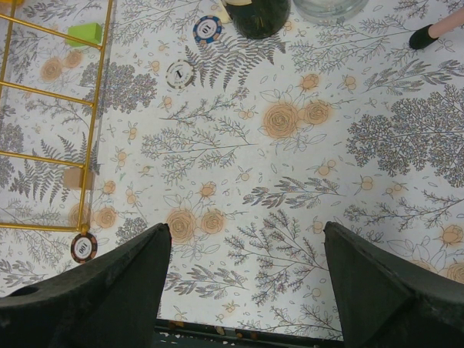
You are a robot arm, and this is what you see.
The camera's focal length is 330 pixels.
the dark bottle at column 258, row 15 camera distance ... 368 millimetres
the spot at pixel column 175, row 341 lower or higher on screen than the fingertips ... lower
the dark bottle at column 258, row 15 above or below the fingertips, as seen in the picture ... above
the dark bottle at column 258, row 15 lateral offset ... right by 11 millimetres
